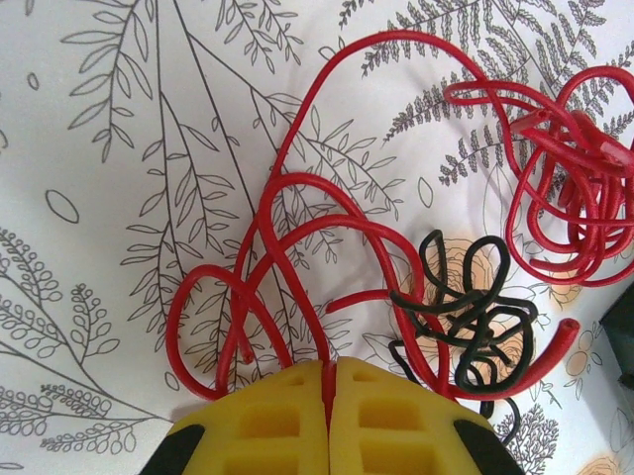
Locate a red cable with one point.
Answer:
(298,188)

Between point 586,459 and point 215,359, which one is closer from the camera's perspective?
point 215,359

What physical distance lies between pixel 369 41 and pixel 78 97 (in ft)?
0.220

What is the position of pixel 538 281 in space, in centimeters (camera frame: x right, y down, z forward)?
(7.9, 1.6, 13.9)

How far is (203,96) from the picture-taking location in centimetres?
8.4

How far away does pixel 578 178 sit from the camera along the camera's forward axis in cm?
10.7

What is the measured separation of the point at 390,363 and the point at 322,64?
0.288 feet

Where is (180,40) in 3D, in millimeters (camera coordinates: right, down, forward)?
(-29, -42, 81)

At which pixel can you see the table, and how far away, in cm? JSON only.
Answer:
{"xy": [119, 198], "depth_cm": 8.2}

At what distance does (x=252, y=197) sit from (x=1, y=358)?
6.2cm

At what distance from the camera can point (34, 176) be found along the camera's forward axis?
2.96 inches

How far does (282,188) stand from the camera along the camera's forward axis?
95 millimetres

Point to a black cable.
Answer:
(466, 317)

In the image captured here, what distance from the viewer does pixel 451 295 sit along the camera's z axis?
118mm

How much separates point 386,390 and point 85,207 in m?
0.071

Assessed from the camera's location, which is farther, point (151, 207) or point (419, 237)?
point (419, 237)

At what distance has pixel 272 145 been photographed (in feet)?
0.303

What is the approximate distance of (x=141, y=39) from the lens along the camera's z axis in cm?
7.8

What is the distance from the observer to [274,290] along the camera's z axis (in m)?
0.100

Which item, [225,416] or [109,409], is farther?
[109,409]
